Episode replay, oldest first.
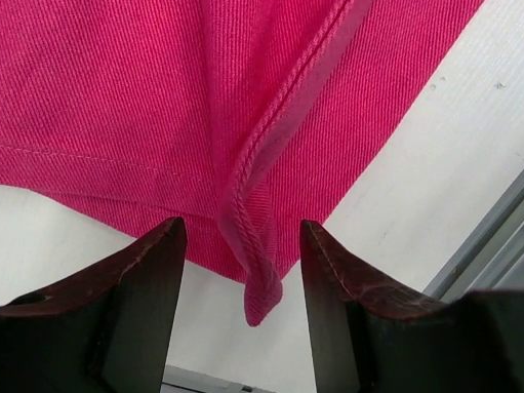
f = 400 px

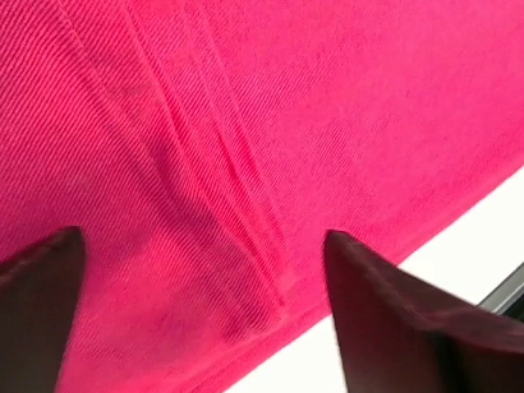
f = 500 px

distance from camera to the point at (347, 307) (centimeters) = 12.5
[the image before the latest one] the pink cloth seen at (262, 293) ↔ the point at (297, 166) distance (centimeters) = 6.0
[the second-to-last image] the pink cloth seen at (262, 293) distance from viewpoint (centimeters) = 18.5
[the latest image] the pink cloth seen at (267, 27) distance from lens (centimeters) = 17.3
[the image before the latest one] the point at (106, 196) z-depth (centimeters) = 17.0
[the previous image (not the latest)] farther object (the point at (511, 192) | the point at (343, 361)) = point at (511, 192)
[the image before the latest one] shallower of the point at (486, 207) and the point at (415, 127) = point at (415, 127)
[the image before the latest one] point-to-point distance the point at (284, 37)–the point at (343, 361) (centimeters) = 12.2
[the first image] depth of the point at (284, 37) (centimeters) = 15.5
